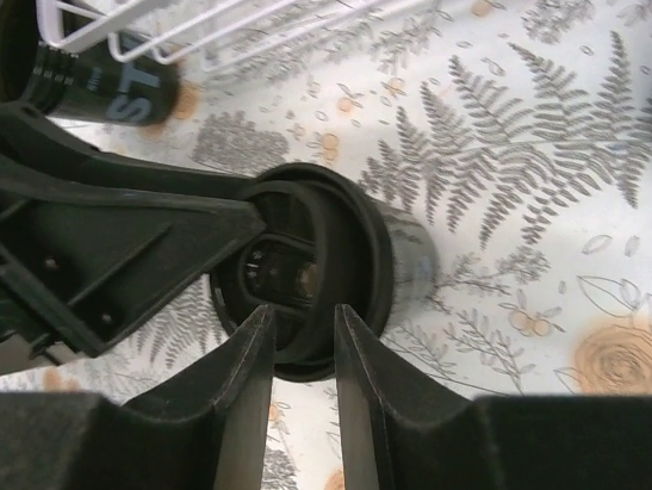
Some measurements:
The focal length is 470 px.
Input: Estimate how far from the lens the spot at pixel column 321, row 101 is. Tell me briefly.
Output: Roughly 11.7 inches.
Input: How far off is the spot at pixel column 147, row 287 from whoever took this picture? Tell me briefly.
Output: Around 7.2 inches.
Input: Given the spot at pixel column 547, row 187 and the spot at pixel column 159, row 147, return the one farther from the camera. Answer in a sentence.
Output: The spot at pixel column 159, row 147 is further away.
